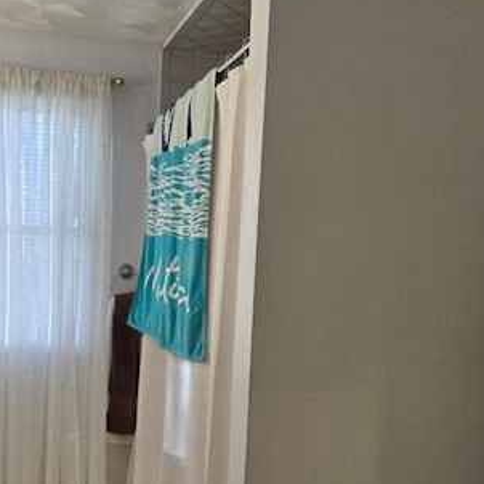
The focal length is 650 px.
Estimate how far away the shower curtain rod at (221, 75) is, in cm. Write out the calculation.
Edges: (145, 125), (249, 48)
Actual span: about 39.7 cm
Apparent span = sqrt((249 - 145)^2 + (125 - 48)^2) = 129 px
Depth = focal length * actual span / apparent span = 650 * 39.7 / 129 = 200.0 cm
